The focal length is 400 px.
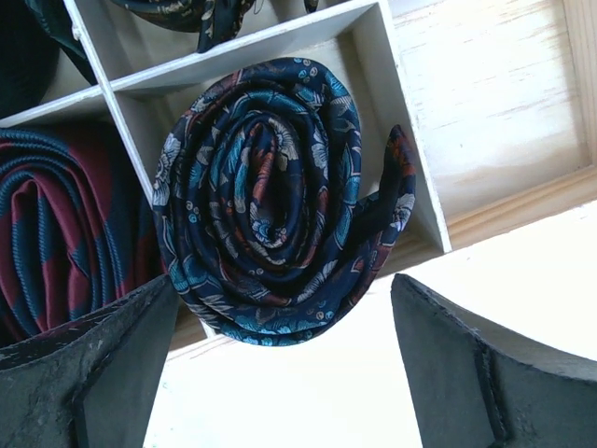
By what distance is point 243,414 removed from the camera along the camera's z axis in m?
0.236

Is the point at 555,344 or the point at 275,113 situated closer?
the point at 275,113

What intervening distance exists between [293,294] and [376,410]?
0.454 feet

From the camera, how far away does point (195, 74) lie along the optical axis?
0.168 metres

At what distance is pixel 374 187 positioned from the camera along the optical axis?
20.8 centimetres

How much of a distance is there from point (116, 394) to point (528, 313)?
0.234 m

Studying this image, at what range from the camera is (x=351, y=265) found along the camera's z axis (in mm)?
146

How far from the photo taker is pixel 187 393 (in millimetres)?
230

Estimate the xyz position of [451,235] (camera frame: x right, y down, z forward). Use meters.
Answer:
(0.075, 0.006, 0.198)

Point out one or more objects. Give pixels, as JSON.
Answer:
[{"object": "navy paisley tie", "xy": [273, 205]}, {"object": "red-black tie", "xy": [20, 232]}]

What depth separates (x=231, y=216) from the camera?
5.90 inches

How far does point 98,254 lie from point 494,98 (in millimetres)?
205

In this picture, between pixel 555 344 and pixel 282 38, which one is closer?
pixel 282 38

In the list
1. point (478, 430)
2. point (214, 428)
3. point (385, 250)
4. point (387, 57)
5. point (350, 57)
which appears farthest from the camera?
point (214, 428)

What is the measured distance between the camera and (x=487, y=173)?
0.727 ft

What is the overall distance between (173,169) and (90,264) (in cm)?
5.0

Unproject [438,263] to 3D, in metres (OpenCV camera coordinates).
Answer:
(0.061, 0.017, 0.176)

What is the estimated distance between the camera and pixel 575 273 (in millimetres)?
240
